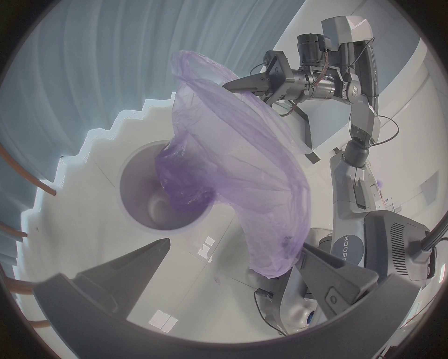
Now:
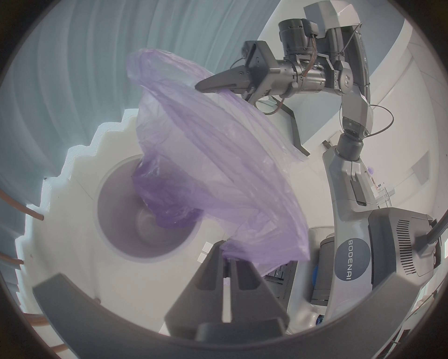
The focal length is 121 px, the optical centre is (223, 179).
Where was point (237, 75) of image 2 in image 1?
[259, 81]
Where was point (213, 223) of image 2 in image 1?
[222, 213]
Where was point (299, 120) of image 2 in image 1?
[312, 125]
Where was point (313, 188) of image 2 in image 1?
[319, 194]
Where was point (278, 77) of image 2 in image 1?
[293, 85]
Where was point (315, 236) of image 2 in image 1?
[315, 235]
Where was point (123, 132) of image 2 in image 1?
[142, 121]
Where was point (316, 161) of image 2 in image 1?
[325, 168]
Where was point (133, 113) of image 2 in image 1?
[154, 104]
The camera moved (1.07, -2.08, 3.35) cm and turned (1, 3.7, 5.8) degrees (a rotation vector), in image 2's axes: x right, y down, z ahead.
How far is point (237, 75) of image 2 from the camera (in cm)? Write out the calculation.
Match in image 1: (259, 81)
Lens distortion: too large to triangulate
Estimated depth: about 12.6 cm
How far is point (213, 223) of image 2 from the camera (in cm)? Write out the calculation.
Match in image 1: (222, 213)
Lens distortion: small
Without the rotation = (222, 213) rotated by (-1, -3.7, -5.8) degrees = (218, 216)
Disparity in y = 216 - 223 = -7 px, too small to triangulate
Estimated depth: about 47.5 cm
